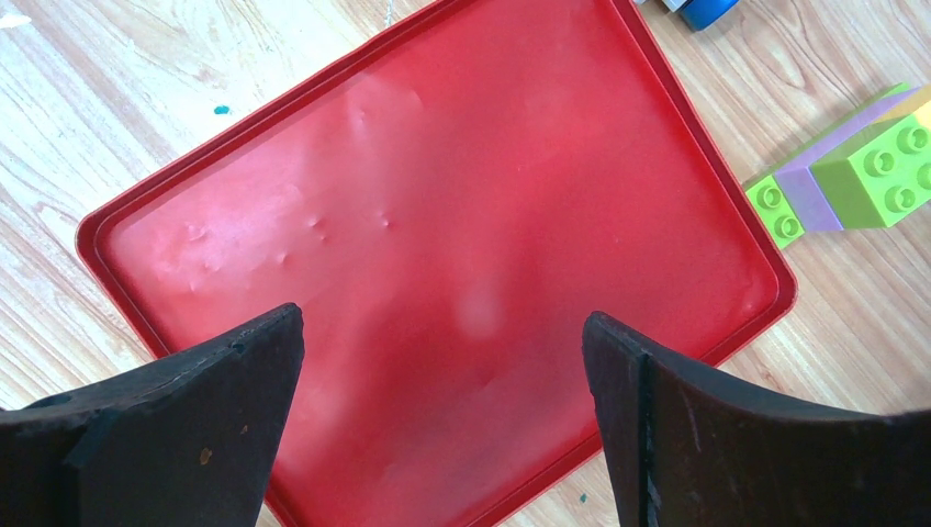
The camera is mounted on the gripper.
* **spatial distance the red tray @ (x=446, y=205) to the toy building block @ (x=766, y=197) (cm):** 15
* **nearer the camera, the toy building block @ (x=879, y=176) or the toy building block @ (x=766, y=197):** toy building block @ (x=879, y=176)
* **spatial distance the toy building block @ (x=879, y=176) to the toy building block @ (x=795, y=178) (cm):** 3
